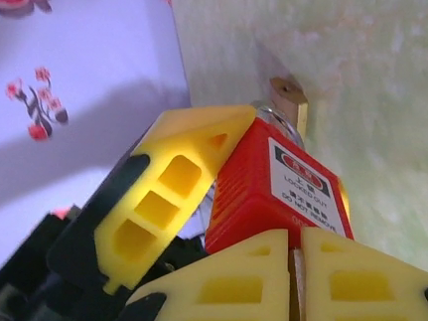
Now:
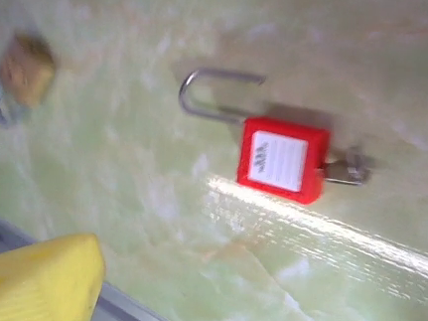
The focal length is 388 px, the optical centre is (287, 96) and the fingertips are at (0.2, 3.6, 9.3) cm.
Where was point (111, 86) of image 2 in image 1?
[360, 106]
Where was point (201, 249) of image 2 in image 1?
out of view
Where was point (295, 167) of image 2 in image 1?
out of view
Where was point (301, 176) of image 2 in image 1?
out of view
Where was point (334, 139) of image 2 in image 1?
out of view
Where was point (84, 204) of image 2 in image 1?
[372, 238]
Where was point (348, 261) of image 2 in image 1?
out of view
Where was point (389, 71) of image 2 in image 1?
out of view
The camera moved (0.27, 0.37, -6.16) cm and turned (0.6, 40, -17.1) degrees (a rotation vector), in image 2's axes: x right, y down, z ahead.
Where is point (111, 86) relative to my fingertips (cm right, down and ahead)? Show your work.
Same point in image 1: (360, 106)
Lens distortion: small
Corrected for the turn = (360, 106) rotated by (-0.6, -40, 17.1) degrees = (65, 90)
Shift in x = 65 - 111 = -46 px
Pixels from centre = 65 - 287 = -222 px
Depth = (focal length × move right - pixels from centre × move ahead) / shift = (388 × 0.27 - (-222) × (-6.16)) / (-46) = (104.76 - 1367.52) / (-46) = -1262.76 / (-46) = 27.5 cm
Right of the camera = (x - centre x) × depth / focal length = (111 - 287) × 27.5 / 388 = -12.5 cm
Down from the camera = (y - centre y) × depth / focal length = (86 - 96) × 27.5 / 388 = -0.7 cm
Offset = (right, down, depth) - fingertips = (-12.5, -0.7, 27.5) - (0.2, 3.6, 9.3) = (-12.7, -4.3, 18.2) cm
If I closed now, would that point be between the fingertips? no
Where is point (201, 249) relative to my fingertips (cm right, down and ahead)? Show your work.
Same point in image 1: out of view, so can't triangulate
Depth ≈ 25.1 cm
Right of the camera = (x - centre x) × depth / focal length = (201 - 287) × 25.1 / 388 = -5.6 cm
Down from the camera = (y - centre y) × depth / focal length = (249 - 96) × 25.1 / 388 = 9.9 cm
Offset = (right, down, depth) - fingertips = (-5.6, 9.9, 25.1) - (0.2, 3.6, 9.3) = (-5.8, 6.3, 15.8) cm
If I closed now, would that point be between the fingertips? no
